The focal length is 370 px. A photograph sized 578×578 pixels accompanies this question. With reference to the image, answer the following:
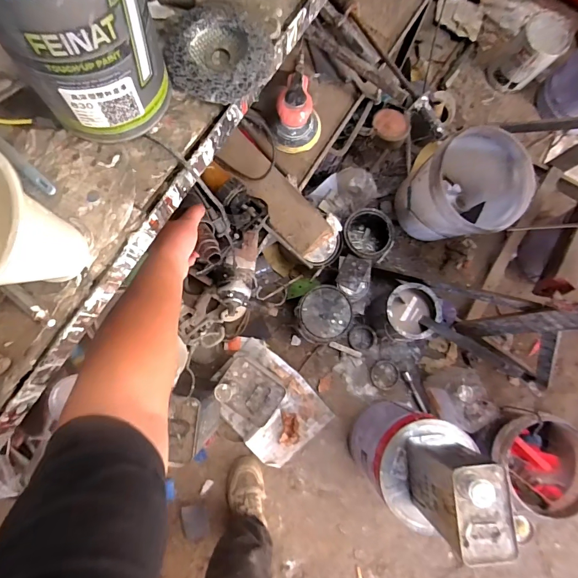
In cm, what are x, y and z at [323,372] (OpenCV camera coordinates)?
(11.6, 27.9, 125.9)

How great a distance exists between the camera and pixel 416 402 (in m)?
1.263

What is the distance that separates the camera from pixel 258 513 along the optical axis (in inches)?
44.81

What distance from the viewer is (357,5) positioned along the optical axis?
0.848 m

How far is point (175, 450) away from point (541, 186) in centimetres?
152.1

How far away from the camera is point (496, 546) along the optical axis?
0.674 metres

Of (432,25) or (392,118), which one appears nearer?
(392,118)

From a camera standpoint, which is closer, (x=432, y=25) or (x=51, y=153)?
(x=51, y=153)

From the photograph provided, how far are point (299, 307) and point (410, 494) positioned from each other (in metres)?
0.550

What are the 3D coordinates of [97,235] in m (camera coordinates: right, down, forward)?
(-0.156, -0.044, 0.305)

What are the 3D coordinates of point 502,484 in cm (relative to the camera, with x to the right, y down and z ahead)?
(39.3, 36.0, 68.9)

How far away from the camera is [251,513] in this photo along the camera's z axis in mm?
1130

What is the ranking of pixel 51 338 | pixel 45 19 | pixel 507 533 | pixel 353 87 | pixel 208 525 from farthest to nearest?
pixel 208 525 → pixel 353 87 → pixel 507 533 → pixel 51 338 → pixel 45 19

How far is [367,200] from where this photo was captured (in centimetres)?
128.4

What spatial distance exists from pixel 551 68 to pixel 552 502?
1425 millimetres

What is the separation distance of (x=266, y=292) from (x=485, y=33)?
131.4cm

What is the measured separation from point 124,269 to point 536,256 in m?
1.399

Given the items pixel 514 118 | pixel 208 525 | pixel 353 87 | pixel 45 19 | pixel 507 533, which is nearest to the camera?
pixel 45 19

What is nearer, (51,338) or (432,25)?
(51,338)

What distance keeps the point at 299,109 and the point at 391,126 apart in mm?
664

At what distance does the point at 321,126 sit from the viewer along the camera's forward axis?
82.9cm

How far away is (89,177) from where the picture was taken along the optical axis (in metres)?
0.308

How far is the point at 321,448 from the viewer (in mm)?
1224
